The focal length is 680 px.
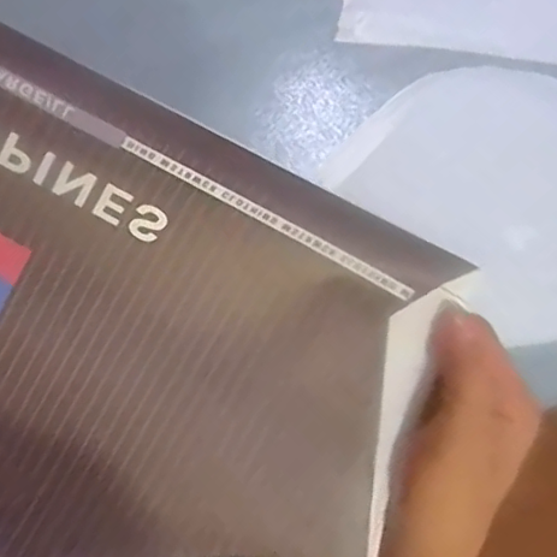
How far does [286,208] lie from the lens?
0.30 m

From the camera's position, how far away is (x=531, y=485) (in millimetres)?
1433

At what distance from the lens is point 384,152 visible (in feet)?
2.85

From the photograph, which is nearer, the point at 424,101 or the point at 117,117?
the point at 117,117

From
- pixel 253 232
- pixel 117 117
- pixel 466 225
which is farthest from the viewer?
pixel 466 225

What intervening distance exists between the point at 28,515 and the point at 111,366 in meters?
0.08

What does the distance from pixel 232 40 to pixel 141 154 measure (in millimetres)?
646

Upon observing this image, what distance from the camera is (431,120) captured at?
0.88 m

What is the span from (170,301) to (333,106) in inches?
24.83

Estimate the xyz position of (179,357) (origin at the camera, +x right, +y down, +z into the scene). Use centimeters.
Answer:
(-4.6, 3.6, 31.7)

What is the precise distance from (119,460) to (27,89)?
17.4 cm

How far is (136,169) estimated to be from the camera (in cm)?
28.8

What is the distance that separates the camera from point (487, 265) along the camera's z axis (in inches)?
33.09

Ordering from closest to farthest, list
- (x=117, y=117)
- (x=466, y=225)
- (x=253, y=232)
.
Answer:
1. (x=117, y=117)
2. (x=253, y=232)
3. (x=466, y=225)

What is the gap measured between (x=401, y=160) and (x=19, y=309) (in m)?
0.64

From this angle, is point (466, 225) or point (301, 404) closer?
point (301, 404)

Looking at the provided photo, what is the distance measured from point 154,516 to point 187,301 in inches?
3.94

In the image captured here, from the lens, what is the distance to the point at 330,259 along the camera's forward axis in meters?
0.31

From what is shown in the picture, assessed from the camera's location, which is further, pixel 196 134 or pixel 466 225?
pixel 466 225

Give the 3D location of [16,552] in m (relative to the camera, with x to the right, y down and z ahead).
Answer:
(-0.120, 0.124, 0.311)

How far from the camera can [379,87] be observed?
90.8cm

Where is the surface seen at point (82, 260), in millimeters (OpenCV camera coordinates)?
(-89, -8, 302)

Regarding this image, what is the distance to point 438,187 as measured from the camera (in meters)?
0.86
